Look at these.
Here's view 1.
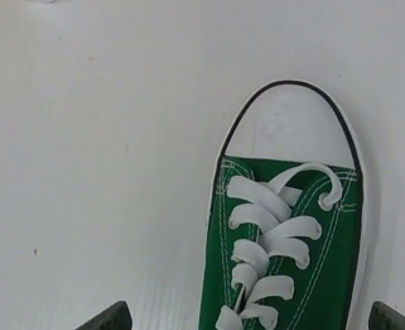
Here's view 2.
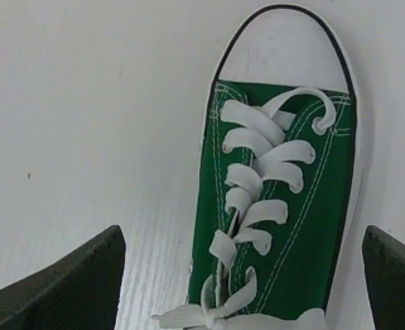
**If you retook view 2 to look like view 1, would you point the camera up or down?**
up

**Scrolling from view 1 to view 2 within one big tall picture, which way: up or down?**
down

